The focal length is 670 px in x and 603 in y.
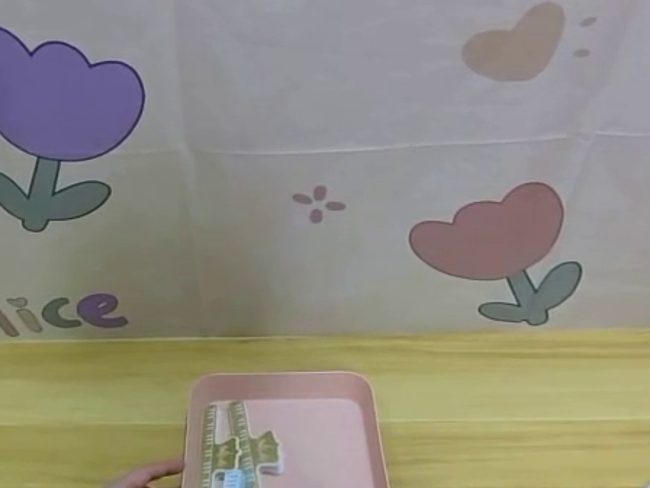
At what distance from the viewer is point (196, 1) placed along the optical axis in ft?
1.64

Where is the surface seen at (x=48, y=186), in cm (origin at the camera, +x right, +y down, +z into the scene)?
(-26.1, -6.1, 60.7)

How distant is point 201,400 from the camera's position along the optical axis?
0.69m

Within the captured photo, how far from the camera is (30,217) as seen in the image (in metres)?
0.63

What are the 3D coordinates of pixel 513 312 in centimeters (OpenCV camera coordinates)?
(21.0, 8.7, 80.7)

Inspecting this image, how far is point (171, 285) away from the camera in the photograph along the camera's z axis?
0.72 m

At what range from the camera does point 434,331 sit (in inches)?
32.23

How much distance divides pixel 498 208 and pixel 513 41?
0.614 ft

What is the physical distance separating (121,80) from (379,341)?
44.8 centimetres

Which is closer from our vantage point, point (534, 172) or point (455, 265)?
point (534, 172)

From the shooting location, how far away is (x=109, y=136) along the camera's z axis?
574mm

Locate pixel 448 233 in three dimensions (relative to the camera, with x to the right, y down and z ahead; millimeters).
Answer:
(120, -11, 704)

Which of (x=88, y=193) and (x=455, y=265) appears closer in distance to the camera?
(x=88, y=193)

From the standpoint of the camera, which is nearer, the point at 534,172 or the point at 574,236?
the point at 534,172

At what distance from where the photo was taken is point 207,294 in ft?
2.42

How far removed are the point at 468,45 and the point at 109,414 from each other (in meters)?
0.52

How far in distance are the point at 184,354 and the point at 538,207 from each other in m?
0.42

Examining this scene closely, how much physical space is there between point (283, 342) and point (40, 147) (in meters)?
0.38

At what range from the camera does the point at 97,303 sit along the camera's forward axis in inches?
28.87

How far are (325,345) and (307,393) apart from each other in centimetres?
10.4

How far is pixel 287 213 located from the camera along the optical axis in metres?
0.66
